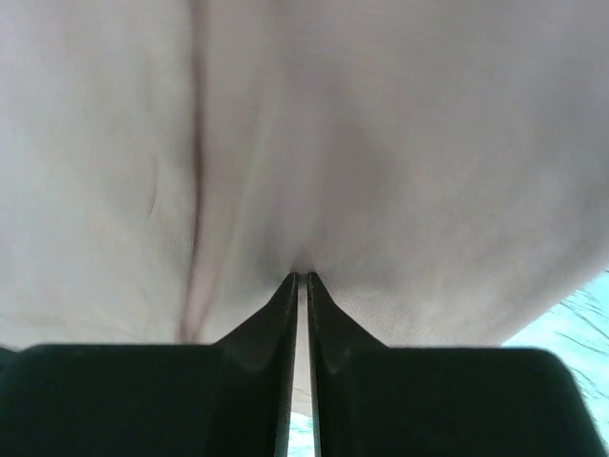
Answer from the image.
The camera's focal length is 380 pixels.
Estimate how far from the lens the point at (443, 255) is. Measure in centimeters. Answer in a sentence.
The point at (443, 255) is at a depth of 14.1 cm.
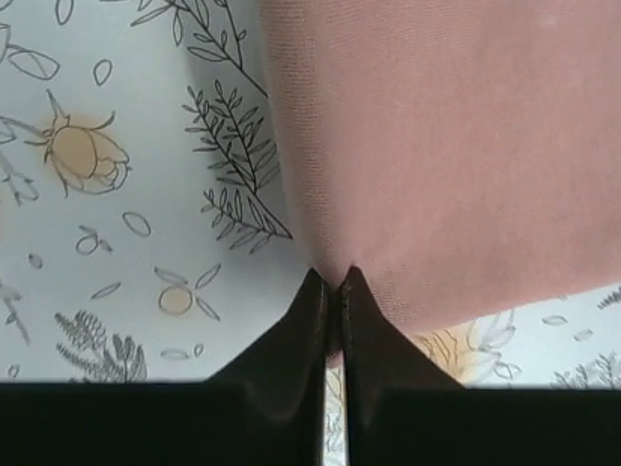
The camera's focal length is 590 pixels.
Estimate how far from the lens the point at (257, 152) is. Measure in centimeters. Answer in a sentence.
The point at (257, 152) is at a depth of 15.2 cm.
